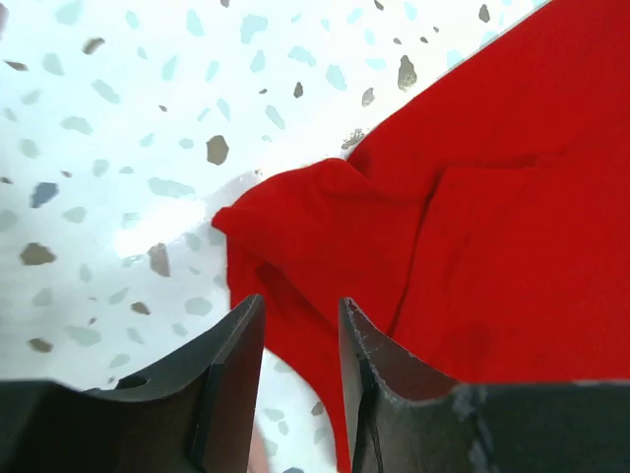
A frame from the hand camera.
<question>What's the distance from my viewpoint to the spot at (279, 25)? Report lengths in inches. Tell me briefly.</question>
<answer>Roughly 9.8 inches.</answer>
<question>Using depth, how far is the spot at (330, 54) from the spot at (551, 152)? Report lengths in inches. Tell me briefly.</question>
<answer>Just about 7.0 inches.</answer>
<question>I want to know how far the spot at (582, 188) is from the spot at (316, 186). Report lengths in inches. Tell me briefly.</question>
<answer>8.4 inches or so.</answer>
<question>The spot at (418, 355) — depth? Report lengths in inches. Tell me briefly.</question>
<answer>Roughly 11.0 inches.</answer>
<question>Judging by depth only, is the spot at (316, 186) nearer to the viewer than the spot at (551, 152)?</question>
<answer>Yes</answer>
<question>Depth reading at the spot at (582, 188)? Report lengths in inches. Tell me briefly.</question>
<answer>11.5 inches or so.</answer>
